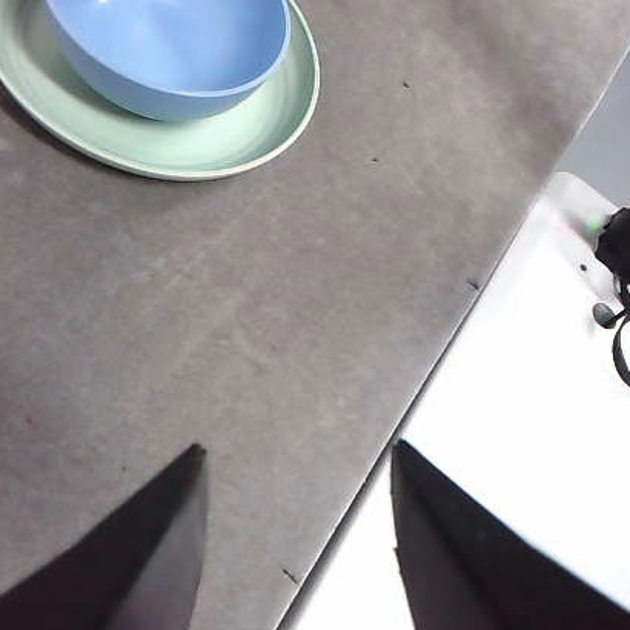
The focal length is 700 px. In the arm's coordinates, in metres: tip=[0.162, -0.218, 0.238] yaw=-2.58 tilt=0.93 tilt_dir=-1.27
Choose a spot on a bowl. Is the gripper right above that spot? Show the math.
Bowl: pixel (165, 17)
Spot straight below the gripper: (141, 608)
Error right in the picture ≈ -0.026 m (as if seen from straight overhead; perspective puts the point's pixel right of the landing spot)
Error up in the picture ≈ 0.336 m
Picture right, in the arm's axes = (cos(yaw), sin(yaw)) = (cos(-2.58), sin(-2.58)) = (-0.846, -0.533)
Picture up, in the arm's axes = (-sin(yaw), cos(yaw)) = (0.533, -0.846)
Move = error right · picture right + error up · picture up = -0.026 · (-0.846, -0.533) + 0.336 · (0.533, -0.846) = (0.201, -0.270) m
New position = tip + move = (0.162, -0.218) + (0.201, -0.270) = (0.363, -0.488) m
Distance to move = √(0.201² + (-0.270)²) = 0.337 m
Lined up (within 0.02 m)? 0.337 ≥ 0.02, so no
